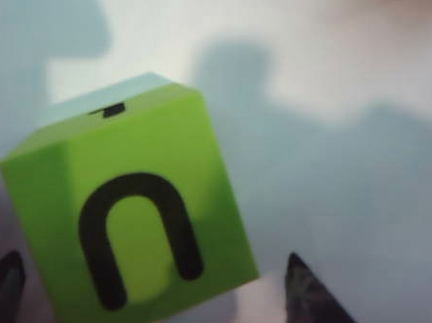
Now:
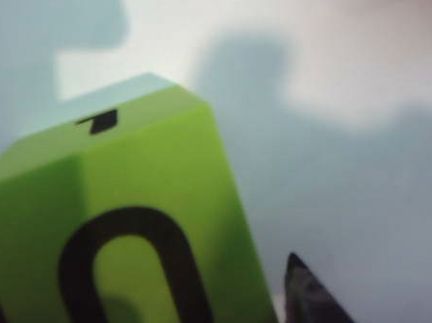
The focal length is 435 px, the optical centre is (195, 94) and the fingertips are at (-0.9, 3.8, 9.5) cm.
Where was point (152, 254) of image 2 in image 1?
[154, 212]
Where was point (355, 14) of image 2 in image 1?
[329, 24]
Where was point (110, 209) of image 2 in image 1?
[120, 173]
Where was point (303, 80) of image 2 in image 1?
[284, 79]
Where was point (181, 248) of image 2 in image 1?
[178, 208]
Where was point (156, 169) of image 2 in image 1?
[157, 143]
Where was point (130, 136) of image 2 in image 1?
[135, 116]
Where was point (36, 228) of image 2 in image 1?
[61, 188]
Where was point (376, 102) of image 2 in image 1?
[349, 99]
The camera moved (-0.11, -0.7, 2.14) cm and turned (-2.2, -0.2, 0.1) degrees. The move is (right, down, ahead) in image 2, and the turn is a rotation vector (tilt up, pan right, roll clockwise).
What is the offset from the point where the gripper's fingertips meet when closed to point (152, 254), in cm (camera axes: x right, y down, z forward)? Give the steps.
Same point in image 1: (154, 212)
Lens distortion: small
Corrected for the turn = (154, 212) rotated by (2.2, 0.2, -0.1) degrees = (156, 194)
Shift in y = 194 − 254 = -60 px
Pixels from centre = 194 − 94 = 100 px
Depth = (focal length × move down − pixels from centre × move ahead) / shift = (435 × (-0.7) − 100 × 2.14) / (-60) = (-304.5 − 214) / (-60) = -518.5 / (-60) = 8.6 cm
Right of the camera = (x − centre x) × depth / focal length = (152 − 195) × 8.6 / 435 = -0.9 cm
Down from the camera = (y − centre y) × depth / focal length = (254 − 94) × 8.6 / 435 = 3.2 cm
From the fingertips = (right, down, depth) − fingertips = (-0.9, 3.2, 8.6) − (-0.9, 3.8, 9.5) = (0.0, -0.6, -0.9) cm
If I closed now, would that point be between the fingertips? yes
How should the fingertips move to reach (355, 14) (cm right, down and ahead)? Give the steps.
Same point in image 1: (329, 24)
Lens distortion: small
Corrected for the turn = (329, 24) rotated by (2.2, 0.2, -0.1) degrees = (331, 6)
Shift in x = 331 − 355 = -24 px
Pixels from centre = 331 − 195 = 136 px
Depth = (focal length × move right − pixels from centre × move ahead) / shift = (435 × (-0.11) − 136 × 2.14) / (-24) = (-47.85 − 291.04) / (-24) = -338.89 / (-24) = 14.1 cm
Right of the camera = (x − centre x) × depth / focal length = (355 − 195) × 14.1 / 435 = 5.2 cm
Down from the camera = (y − centre y) × depth / focal length = (14 − 94) × 14.1 / 435 = -2.6 cm
From the fingertips = (right, down, depth) − fingertips = (5.2, -2.6, 14.1) − (-0.9, 3.8, 9.5) = (6.1, -6.4, 4.6) cm
If I closed now, would that point be between the fingertips? no
